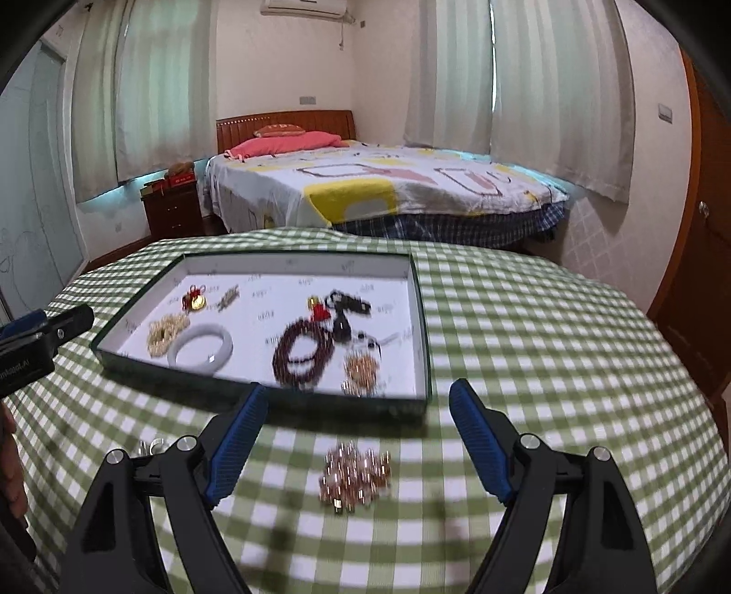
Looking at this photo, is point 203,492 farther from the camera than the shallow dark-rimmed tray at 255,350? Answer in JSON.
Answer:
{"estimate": false}
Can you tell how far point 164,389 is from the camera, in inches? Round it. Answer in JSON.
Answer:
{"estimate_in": 8}
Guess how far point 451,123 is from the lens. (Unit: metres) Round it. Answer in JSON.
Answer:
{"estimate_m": 1.46}
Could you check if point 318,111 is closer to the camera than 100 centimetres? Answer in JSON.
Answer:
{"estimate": false}
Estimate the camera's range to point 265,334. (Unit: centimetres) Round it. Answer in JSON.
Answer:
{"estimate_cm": 26}
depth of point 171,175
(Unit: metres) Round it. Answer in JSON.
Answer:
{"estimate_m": 1.59}
